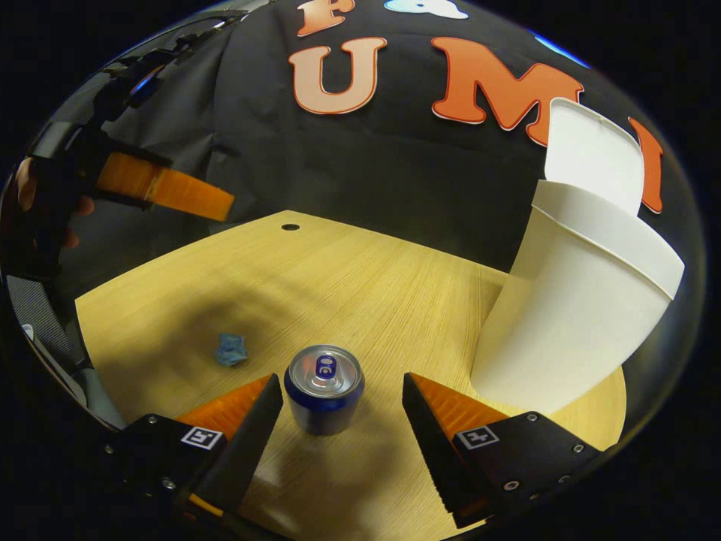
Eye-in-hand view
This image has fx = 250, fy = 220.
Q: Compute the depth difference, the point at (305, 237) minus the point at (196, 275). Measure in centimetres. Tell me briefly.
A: Looks like 21.4 centimetres.
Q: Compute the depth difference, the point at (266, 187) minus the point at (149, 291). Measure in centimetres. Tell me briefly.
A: Looks like 39.9 centimetres.
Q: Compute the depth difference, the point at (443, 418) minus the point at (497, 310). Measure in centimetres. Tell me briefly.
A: Looks like -19.8 centimetres.
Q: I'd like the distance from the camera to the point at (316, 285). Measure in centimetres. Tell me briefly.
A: Roughly 40.7 centimetres.
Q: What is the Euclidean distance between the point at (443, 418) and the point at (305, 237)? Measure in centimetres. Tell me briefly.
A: Straight line: 56.4 centimetres.
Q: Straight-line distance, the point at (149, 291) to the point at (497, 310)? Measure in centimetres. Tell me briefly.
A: About 56.9 centimetres apart.
